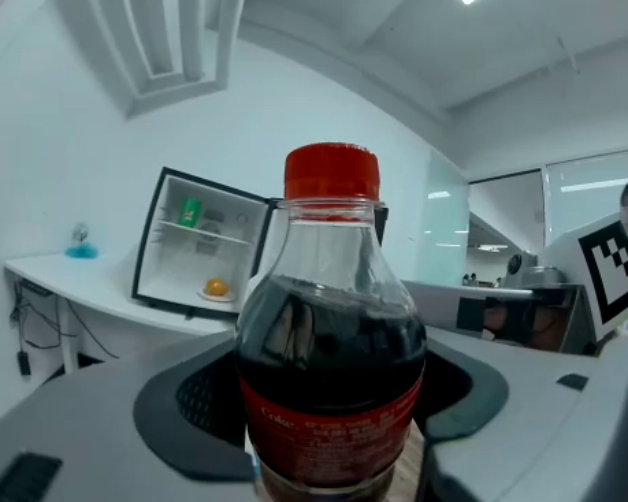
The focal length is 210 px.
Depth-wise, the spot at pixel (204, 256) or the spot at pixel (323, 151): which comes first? The spot at pixel (323, 151).
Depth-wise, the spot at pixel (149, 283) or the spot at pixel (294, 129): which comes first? The spot at pixel (149, 283).
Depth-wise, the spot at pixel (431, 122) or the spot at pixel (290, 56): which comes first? The spot at pixel (290, 56).
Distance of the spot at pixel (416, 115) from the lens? 1.83 m.
